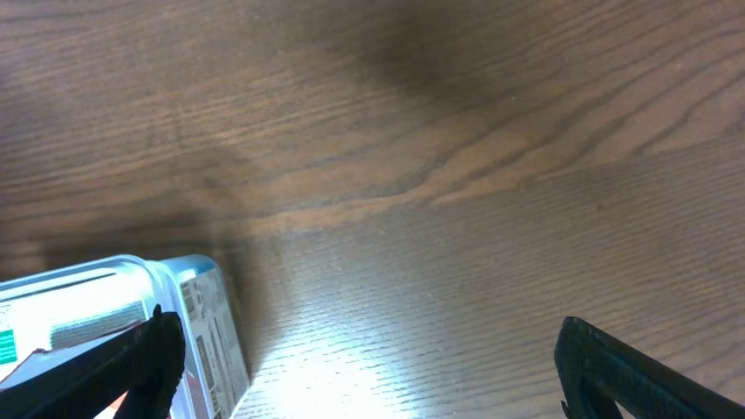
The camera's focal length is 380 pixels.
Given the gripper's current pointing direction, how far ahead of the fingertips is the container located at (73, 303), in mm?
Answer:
102 millimetres
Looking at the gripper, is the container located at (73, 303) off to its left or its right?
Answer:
Left
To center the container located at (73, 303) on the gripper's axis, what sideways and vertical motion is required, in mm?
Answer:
Left: 173 millimetres, then down: 70 millimetres
